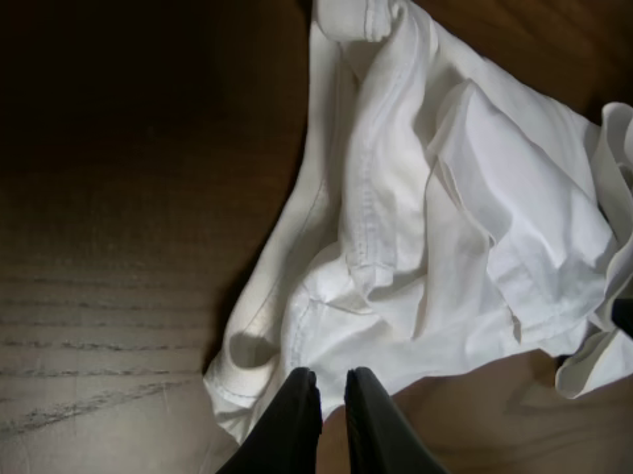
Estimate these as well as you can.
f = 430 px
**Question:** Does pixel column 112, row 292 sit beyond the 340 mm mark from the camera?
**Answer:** No

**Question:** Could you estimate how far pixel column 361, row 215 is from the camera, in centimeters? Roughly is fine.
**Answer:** That's 17 cm.

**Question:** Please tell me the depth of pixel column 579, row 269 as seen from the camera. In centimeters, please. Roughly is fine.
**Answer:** That's 24 cm.

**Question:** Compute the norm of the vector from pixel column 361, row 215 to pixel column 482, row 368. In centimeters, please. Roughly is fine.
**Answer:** roughly 15 cm

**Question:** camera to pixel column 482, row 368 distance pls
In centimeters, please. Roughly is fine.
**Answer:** It's 26 cm away.

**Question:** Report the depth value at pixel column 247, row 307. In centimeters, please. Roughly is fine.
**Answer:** Pixel column 247, row 307 sits about 18 cm away.

